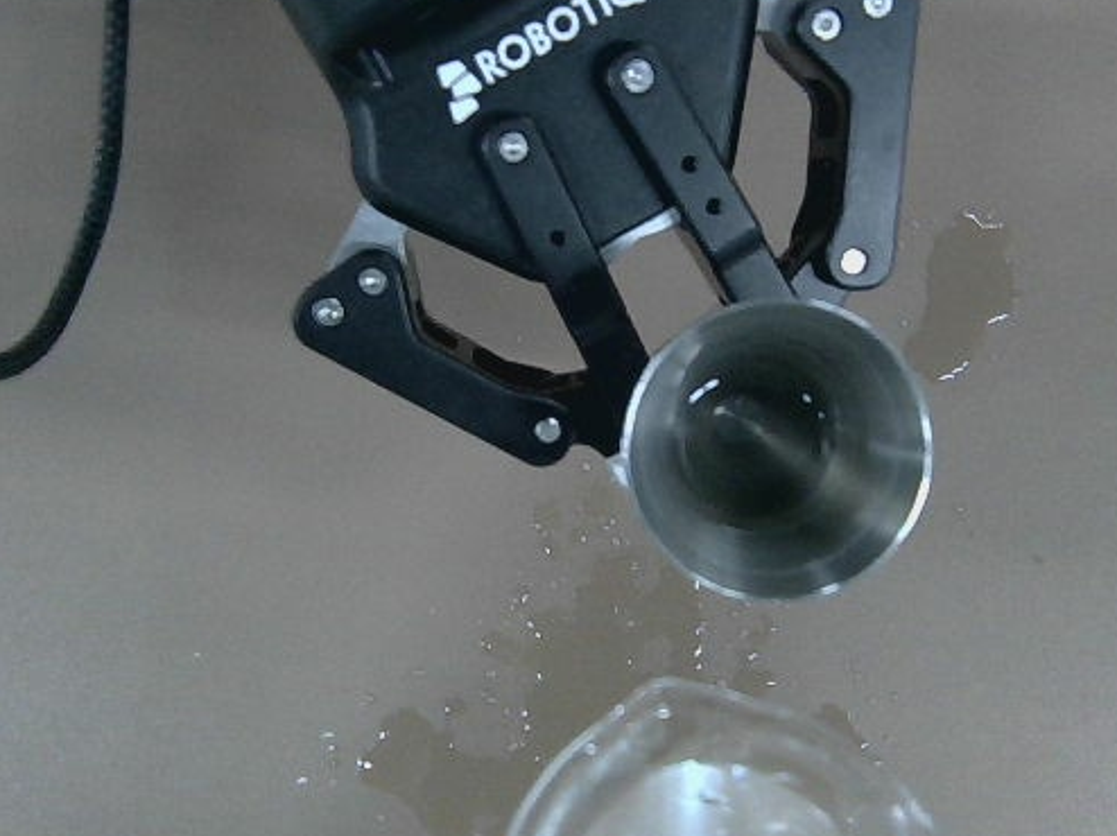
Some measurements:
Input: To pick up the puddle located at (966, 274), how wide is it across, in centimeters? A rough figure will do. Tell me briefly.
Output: The span of the puddle located at (966, 274) from edge to edge is 3 cm.
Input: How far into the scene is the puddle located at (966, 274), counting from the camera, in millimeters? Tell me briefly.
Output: The range from the camera to the puddle located at (966, 274) is 375 mm.
